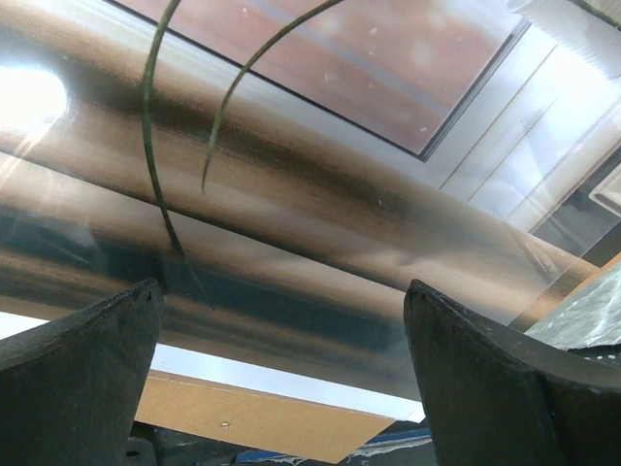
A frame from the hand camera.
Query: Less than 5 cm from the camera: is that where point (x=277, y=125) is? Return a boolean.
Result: false
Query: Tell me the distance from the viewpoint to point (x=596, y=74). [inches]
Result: 5 in
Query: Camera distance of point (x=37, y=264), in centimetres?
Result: 13 cm
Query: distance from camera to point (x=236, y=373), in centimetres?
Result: 19 cm
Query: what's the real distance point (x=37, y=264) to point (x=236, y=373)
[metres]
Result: 0.09 m
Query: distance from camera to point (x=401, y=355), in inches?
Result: 8 in
